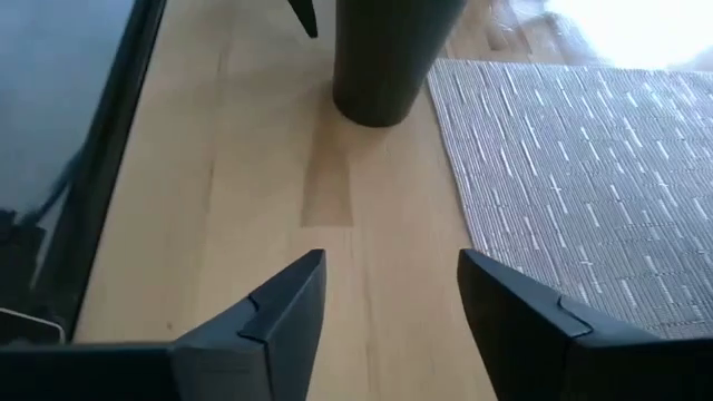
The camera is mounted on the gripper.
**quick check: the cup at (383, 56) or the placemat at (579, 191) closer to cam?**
The cup

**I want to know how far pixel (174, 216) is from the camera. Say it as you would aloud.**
Twenty centimetres

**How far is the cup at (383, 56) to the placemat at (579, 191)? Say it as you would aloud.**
Seventeen centimetres

